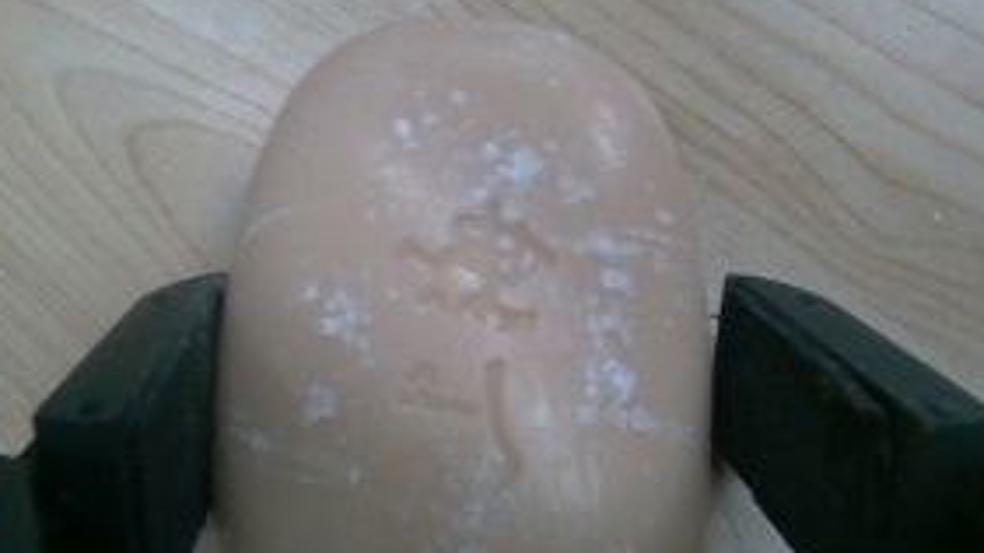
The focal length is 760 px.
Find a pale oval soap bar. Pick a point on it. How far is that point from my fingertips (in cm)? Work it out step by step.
Where the fingertips would meet: pixel (475, 330), depth ≈ 11.2 cm
Pale oval soap bar: pixel (463, 470), depth ≈ 6.8 cm
Ahead = object depth - fingertip depth = 6.8 - 11.2 = -4.4 cm
Right of the fingertips ≈ -0.4 cm
Down from the fingertips ≈ 1.0 cm
Straight-line distance = √(ahead² + right² + down²) = √((-4.4)² + (-0.4)² + 1.0²) = 4.5 cm
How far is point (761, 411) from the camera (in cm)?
8.2
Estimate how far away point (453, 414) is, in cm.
6.9
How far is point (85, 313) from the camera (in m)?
0.11
